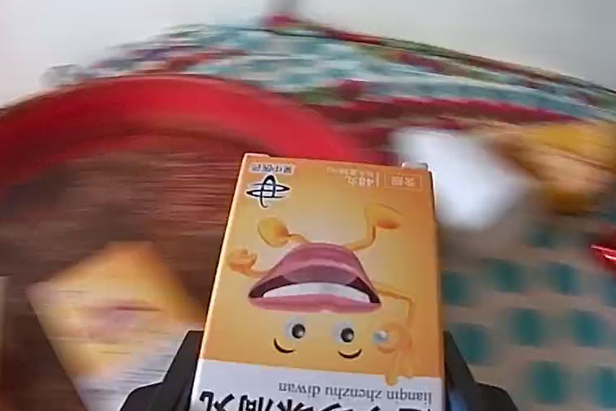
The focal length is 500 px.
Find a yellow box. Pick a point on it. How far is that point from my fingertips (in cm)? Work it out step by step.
Where the fingertips would meet: at (314, 336), depth ≈ 13.1 cm
Yellow box: at (325, 321), depth ≈ 10.0 cm
Forward = object depth − fingertip depth = 10.0 − 13.1 = -3.1 cm
Right of the fingertips ≈ 0.2 cm
Down from the fingertips ≈ -1.1 cm
Distance = √(forward² + right² + down²) = √((-3.1)² + 0.2² + (-1.1)²) = 3.3 cm
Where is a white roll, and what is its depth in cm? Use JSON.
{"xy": [454, 182], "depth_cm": 24.6}
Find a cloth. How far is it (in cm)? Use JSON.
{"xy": [569, 378], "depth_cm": 20.8}
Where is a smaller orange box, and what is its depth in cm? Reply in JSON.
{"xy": [105, 321], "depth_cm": 19.2}
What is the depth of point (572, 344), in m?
0.222
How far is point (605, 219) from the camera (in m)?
0.289
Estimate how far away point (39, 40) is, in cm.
56.9
